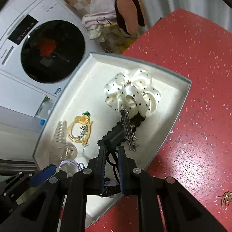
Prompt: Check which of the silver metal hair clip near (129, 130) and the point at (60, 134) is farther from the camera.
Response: the point at (60, 134)

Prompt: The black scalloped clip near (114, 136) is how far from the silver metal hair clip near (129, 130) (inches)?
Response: 1.1 in

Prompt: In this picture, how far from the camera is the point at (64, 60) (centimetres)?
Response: 69.0 cm

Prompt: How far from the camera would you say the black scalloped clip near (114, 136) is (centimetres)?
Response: 16.5 cm

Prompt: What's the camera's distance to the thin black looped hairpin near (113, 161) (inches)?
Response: 6.3 in

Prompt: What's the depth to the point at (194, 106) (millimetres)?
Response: 140 mm

